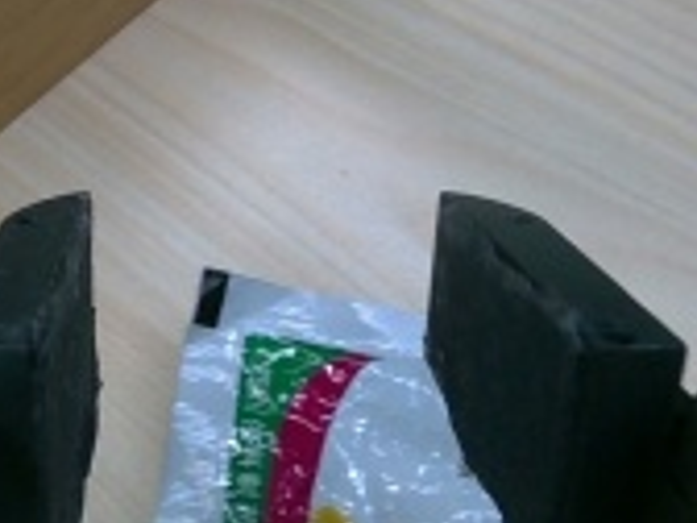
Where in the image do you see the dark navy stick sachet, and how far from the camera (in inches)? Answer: I don't see any dark navy stick sachet in this image.
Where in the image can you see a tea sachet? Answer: [346, 516]
